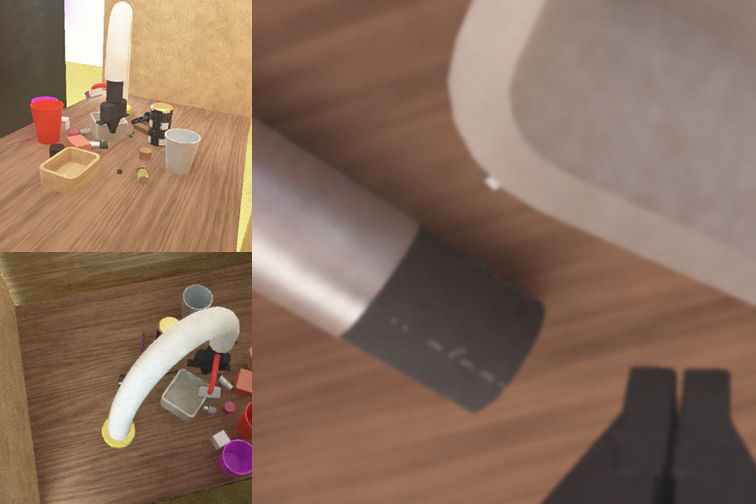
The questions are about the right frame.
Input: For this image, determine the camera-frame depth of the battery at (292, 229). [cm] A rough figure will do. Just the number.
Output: 14
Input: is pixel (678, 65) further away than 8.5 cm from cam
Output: Yes.
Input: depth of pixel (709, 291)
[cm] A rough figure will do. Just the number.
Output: 15
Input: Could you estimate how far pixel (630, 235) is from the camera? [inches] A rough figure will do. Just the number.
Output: 3
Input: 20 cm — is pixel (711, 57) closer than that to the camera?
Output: Yes.
